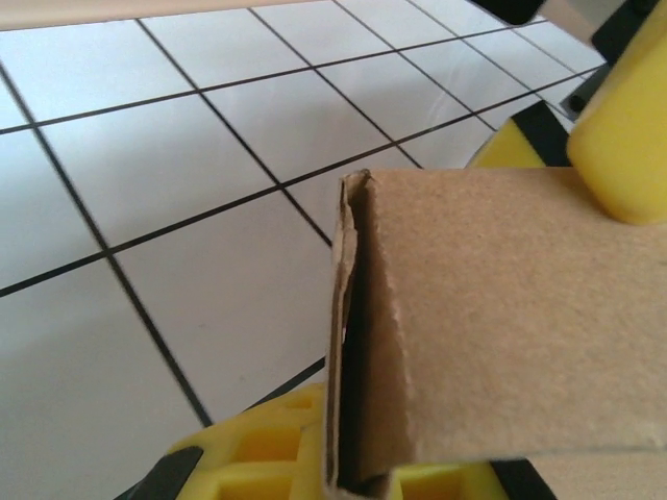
If I'm looking through this camera, how far away is the surface at x=56, y=41? Answer: In camera coordinates, the surface at x=56, y=41 has a depth of 27.7 centimetres.
Pick the farther one: the surface at x=166, y=91 or the surface at x=70, y=275. Answer: From the camera's viewpoint, the farther of the surface at x=166, y=91 and the surface at x=70, y=275 is the surface at x=166, y=91.
So which is further, the surface at x=167, y=340 or the surface at x=221, y=189? Answer: Seen from the camera, of the surface at x=167, y=340 and the surface at x=221, y=189 the further one is the surface at x=221, y=189.
Depth of the surface at x=167, y=418 from the viewer? Answer: The surface at x=167, y=418 lies at roughly 15.9 centimetres from the camera.
